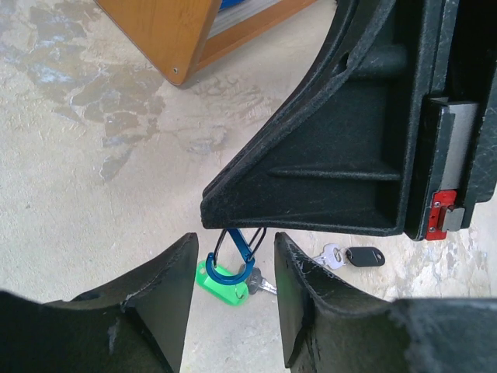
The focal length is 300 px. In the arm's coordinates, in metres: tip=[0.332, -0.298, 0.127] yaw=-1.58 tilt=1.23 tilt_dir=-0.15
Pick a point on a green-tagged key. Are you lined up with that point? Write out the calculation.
Green-tagged key: at (234, 294)
Going straight down, the gripper lands at: (235, 239)
Error right in the picture ≈ 0.038 m
Error up in the picture ≈ -0.021 m
Picture right, in the arm's axes = (cos(yaw), sin(yaw)) = (cos(-1.58), sin(-1.58)) = (-0.009, -1.000)
Picture up, in the arm's axes = (-sin(yaw), cos(yaw)) = (1.000, -0.009)
Move = error right × picture right + error up × picture up = 0.038 × (-0.009, -1.000) + (-0.021) × (1.000, -0.009) = (-0.021, -0.038) m
Target = tip + move = (0.332, -0.298) + (-0.021, -0.038) = (0.311, -0.336) m
Length of the move = √((-0.021)² + (-0.038)²) = 0.043 m
Lined up (within 0.02 m)? 0.043 ≥ 0.02, so no
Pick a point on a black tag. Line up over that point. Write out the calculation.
Black tag: at (361, 256)
Going straight down, the gripper lands at: (235, 239)
Error right in the picture ≈ 0.178 m
Error up in the picture ≈ 0.018 m (measured in the arm's xy plane; from this camera angle, the point appears below the landing spot)
Picture right, in the arm's axes = (cos(yaw), sin(yaw)) = (cos(-1.58), sin(-1.58)) = (-0.009, -1.000)
Picture up, in the arm's axes = (-sin(yaw), cos(yaw)) = (1.000, -0.009)
Move = error right × picture right + error up × picture up = 0.178 × (-0.009, -1.000) + 0.018 × (1.000, -0.009) = (0.016, -0.178) m
Target = tip + move = (0.332, -0.298) + (0.016, -0.178) = (0.348, -0.476) m
Length of the move = √(0.016² + (-0.178)²) = 0.179 m
Lined up to begin with (within 0.02 m)? 0.179 ≥ 0.02, so no
